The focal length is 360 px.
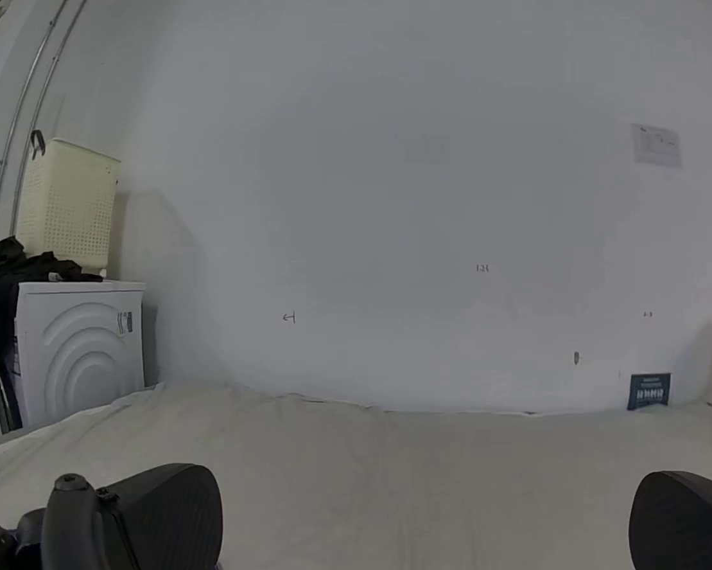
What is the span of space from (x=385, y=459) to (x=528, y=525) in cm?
34.4

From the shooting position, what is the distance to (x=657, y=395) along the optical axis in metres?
0.941

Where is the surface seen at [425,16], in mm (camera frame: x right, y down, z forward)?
(221, -1052, 1165)

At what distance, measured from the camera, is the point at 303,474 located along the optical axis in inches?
25.67

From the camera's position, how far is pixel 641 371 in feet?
3.166

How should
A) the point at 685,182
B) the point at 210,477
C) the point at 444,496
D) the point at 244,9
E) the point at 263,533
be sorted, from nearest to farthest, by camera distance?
the point at 210,477, the point at 263,533, the point at 444,496, the point at 685,182, the point at 244,9

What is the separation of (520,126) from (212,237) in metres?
1.190

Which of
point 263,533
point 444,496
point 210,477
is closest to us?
point 210,477

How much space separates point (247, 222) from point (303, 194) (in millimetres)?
238

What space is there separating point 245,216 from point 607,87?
1437mm

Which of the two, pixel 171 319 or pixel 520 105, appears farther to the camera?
pixel 171 319

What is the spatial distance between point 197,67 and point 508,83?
133.5 centimetres

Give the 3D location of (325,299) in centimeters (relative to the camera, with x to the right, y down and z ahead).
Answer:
(-10.2, 4.9, 122.9)

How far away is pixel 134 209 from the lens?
1.461 meters

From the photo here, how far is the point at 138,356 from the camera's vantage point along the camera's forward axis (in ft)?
4.135

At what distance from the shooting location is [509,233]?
1.091 meters

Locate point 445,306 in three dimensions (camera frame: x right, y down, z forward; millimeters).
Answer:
(284, 68, 1134)

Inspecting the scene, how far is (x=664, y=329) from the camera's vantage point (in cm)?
94.7

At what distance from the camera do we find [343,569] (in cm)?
38.8

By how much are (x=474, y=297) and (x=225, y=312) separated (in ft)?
2.934

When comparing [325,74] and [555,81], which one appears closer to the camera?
[555,81]

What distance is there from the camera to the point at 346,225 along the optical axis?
47.93 inches
